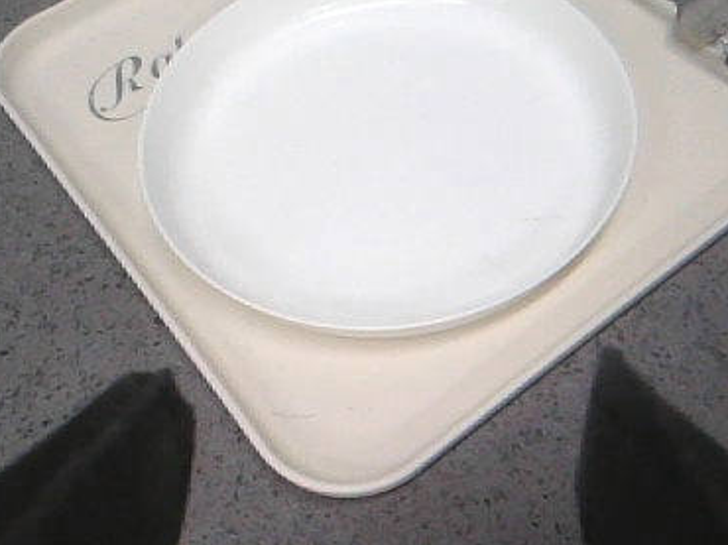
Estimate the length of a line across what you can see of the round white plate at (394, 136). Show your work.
Real size ≈ 18.4 cm
Opposite edges: (140, 144), (634, 144)
Size in the image = 634 − 140 = 494 px
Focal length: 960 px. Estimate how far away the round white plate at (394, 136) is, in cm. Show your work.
Depth = focal length × real size ÷ size in the image = 960 × 18.4 ÷ 494 = 35.8 cm
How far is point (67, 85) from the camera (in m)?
0.412
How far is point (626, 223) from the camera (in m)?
0.347
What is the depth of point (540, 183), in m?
0.357
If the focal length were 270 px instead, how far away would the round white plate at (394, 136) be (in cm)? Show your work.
Depth = focal length × real size ÷ size in the image = 270 × 18.4 ÷ 494 = 10.1 cm
